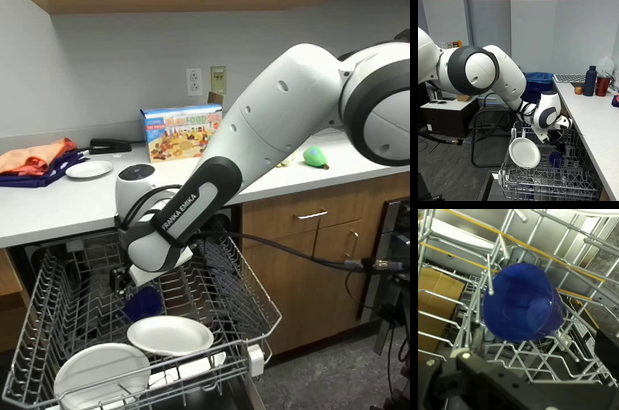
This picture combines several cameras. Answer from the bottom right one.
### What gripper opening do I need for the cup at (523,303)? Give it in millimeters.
75 millimeters

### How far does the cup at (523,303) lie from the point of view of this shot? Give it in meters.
0.220 meters

